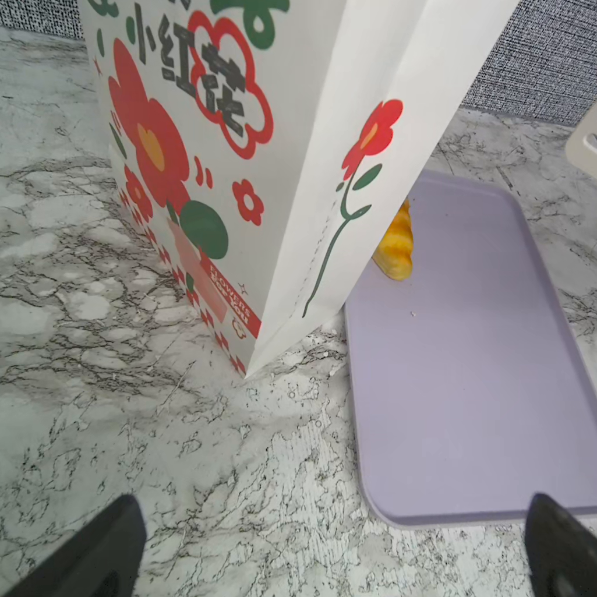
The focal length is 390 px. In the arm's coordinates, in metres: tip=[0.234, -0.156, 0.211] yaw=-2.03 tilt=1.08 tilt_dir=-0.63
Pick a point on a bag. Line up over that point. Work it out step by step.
Bag: pixel (227, 189)
Spot straight below the gripper: (233, 554)
Gap right in the picture ≈ -0.038 m
Gap up in the picture ≈ 0.142 m
Picture right, in the arm's axes = (cos(yaw), sin(yaw)) = (cos(-2.03), sin(-2.03)) = (-0.443, -0.896)
Picture up, in the arm's axes = (-sin(yaw), cos(yaw)) = (0.896, -0.443)
Move = gap right * picture right + gap up * picture up = -0.038 * (-0.443, -0.896) + 0.142 * (0.896, -0.443) = (0.144, -0.029) m
Target = tip + move = (0.234, -0.156) + (0.144, -0.029) = (0.378, -0.185) m
Distance to move = sqrt(0.144^2 + (-0.029)^2) = 0.147 m
Lined up before moving (within 0.02 m)? 0.147 >= 0.02, so no
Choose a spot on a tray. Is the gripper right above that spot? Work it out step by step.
Tray: pixel (480, 388)
Spot straight below the gripper: (233, 554)
Gap right in the picture ≈ 0.219 m
Gap up in the picture ≈ 0.127 m
Picture right, in the arm's axes = (cos(yaw), sin(yaw)) = (cos(-2.03), sin(-2.03)) = (-0.443, -0.896)
Picture up, in the arm's axes = (-sin(yaw), cos(yaw)) = (0.896, -0.443)
Move = gap right * picture right + gap up * picture up = 0.219 * (-0.443, -0.896) + 0.127 * (0.896, -0.443) = (0.017, -0.252) m
Target = tip + move = (0.234, -0.156) + (0.017, -0.252) = (0.251, -0.408) m
Distance to move = sqrt(0.017^2 + (-0.252)^2) = 0.253 m
Lined up (within 0.02 m)? 0.253 >= 0.02, so no
